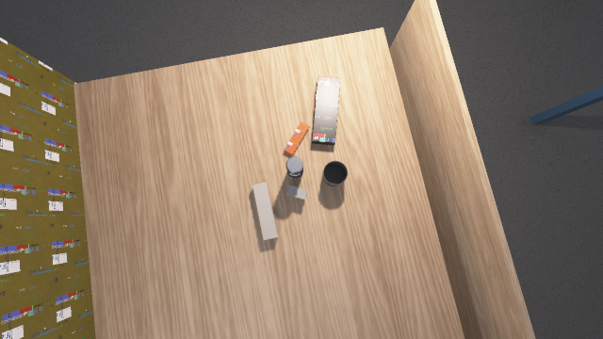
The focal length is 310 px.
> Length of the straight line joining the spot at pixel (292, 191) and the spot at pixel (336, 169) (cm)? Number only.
17.3
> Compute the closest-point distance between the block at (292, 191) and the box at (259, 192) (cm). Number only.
5.6
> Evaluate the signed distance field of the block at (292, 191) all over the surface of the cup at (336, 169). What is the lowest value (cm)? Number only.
6.3
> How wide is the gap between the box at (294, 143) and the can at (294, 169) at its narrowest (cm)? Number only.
2.8
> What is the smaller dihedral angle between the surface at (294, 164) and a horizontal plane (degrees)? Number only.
0
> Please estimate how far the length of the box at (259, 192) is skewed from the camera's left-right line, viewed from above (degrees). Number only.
77
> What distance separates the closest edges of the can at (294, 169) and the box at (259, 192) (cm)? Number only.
7.7
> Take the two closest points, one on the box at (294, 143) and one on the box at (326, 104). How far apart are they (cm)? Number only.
1.3
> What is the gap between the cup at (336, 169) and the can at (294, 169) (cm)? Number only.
6.3
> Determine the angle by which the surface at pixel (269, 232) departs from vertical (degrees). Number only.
89
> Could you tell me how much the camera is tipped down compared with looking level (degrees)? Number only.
81
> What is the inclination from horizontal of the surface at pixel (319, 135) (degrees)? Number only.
0
